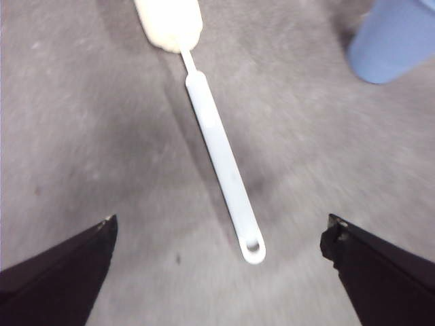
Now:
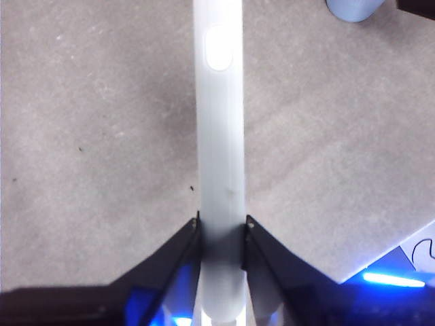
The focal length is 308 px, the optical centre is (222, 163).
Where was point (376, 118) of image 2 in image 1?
[399, 193]
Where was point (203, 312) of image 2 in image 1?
moved
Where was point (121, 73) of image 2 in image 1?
[104, 100]
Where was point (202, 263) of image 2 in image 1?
moved
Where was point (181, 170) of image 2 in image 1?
[167, 234]
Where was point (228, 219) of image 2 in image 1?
moved
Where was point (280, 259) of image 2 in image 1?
on the gripper
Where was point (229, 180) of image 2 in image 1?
moved
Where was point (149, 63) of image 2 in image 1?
[141, 93]
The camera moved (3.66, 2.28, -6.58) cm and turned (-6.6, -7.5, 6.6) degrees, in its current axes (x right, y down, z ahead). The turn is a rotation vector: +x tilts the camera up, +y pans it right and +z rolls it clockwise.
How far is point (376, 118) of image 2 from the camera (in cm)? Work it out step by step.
In image 1: (399, 193)
Lens distortion: small
With the camera's turn undone = (399, 193) rotated by (6.6, 7.5, -6.6) degrees = (458, 134)
Shift in x = 458 - 376 = 82 px
Pixels from centre = 458 - 222 = 236 px
Depth = (focal length * move right - pixels from centre * move ahead) / shift = (308 * 3.66 - 236 * (-6.58)) / 82 = (1127.28 - (-1552.88)) / 82 = 2680.16 / 82 = 32.7 cm
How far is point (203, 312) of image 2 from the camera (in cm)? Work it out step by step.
In image 1: it moved, so can't triangulate
Depth ~ 12.1 cm
